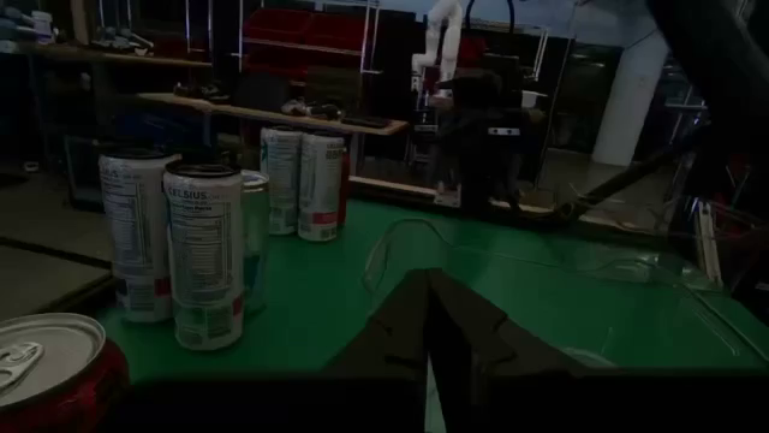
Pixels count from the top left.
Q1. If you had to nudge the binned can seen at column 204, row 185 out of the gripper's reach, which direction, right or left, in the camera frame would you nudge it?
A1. left

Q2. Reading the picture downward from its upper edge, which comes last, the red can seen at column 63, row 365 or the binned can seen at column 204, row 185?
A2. the red can

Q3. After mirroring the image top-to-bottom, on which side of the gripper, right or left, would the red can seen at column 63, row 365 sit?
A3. left

